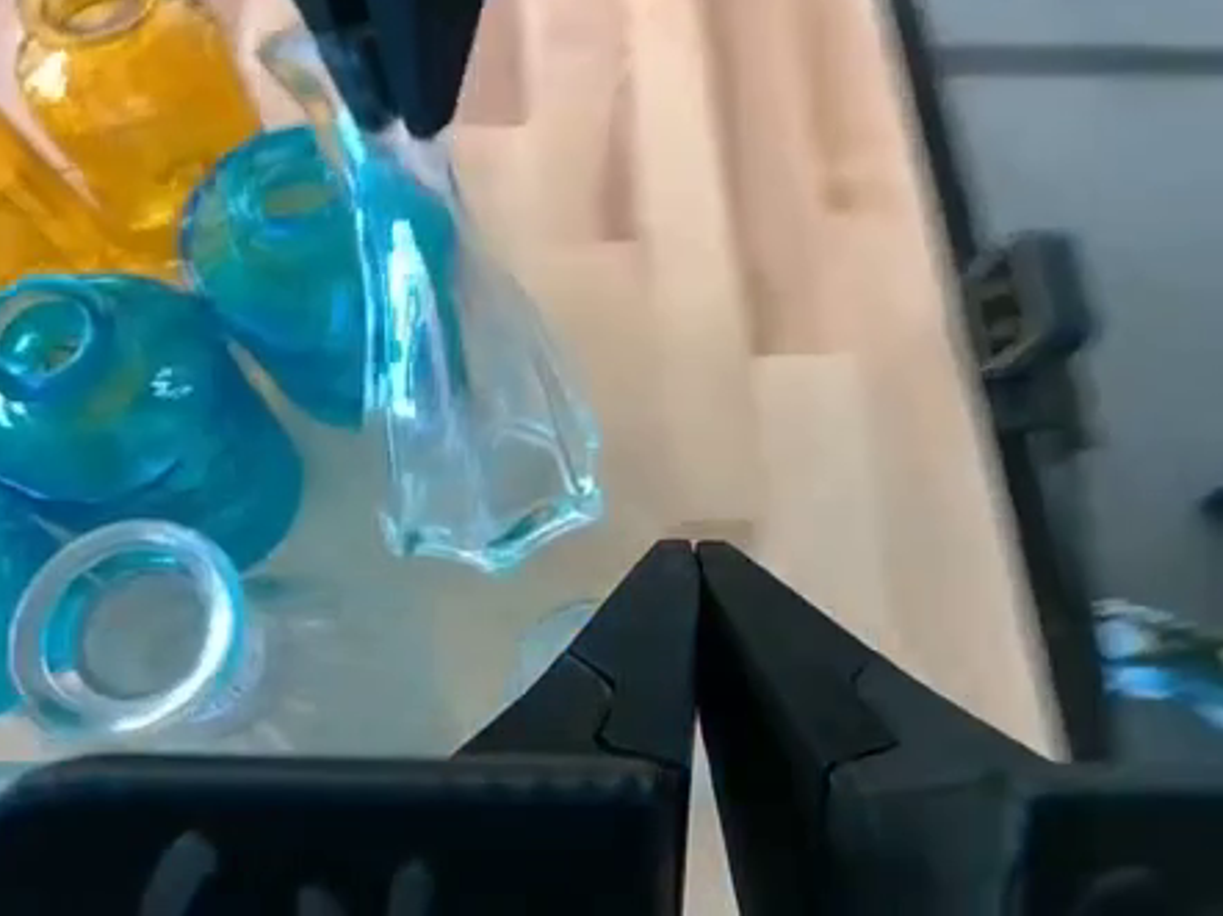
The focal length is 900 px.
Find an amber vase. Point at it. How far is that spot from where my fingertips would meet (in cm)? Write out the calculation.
Where the fingertips would meet: pixel (703, 581), depth ≈ 11.0 cm
Amber vase: pixel (131, 84), depth ≈ 24.9 cm
Forward = object depth - fingertip depth = 24.9 - 11.0 = 13.9 cm
Right of the fingertips ≈ -14.7 cm
Down from the fingertips ≈ -11.4 cm
Straight-line distance = √(forward² + right² + down²) = √(13.9² + (-14.7)² + (-11.4)²) = 23.2 cm
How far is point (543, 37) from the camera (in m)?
0.433
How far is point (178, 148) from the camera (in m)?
0.266
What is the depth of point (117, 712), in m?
0.186
